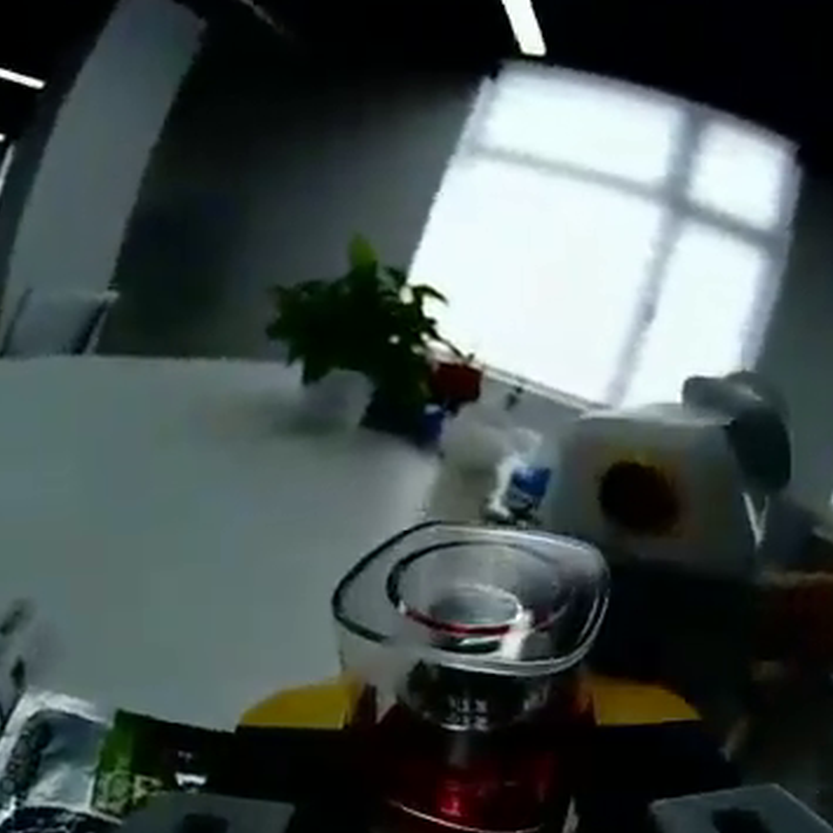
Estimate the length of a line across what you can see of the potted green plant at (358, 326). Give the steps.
Real size ≈ 31.5 cm
Edges: (328, 280), (413, 410)
Size in pixels = √((413 - 328)² + (410 - 280)²) = 155 px
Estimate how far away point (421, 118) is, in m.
2.083
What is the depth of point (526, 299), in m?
2.219
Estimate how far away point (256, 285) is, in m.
2.358
